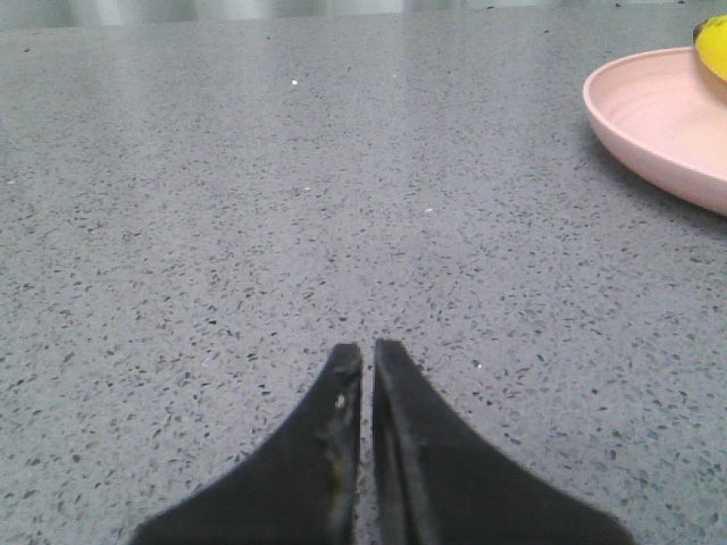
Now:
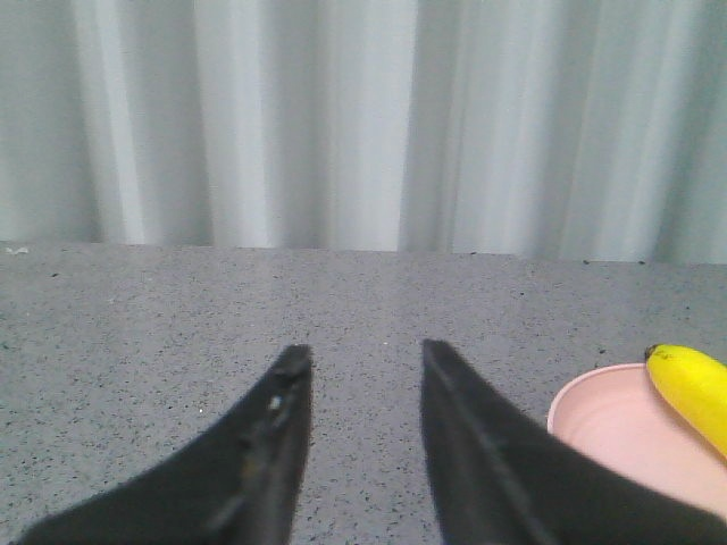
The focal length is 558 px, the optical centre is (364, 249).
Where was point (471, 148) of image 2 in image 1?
out of view
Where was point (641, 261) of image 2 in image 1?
[680, 1]
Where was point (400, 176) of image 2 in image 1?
out of view
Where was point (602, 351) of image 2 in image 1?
hidden
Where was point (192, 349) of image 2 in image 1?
[178, 91]
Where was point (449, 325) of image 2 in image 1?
[464, 60]
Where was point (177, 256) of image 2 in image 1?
[157, 29]
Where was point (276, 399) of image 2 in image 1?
on the gripper
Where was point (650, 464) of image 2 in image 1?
[697, 137]
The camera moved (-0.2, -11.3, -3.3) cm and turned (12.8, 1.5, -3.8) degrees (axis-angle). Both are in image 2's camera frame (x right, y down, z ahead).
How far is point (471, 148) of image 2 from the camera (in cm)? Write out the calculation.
In image 1: out of view, so can't triangulate
Depth ≈ 63.1 cm
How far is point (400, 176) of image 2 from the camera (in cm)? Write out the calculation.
In image 1: out of view, so can't triangulate
Depth ≈ 64.4 cm
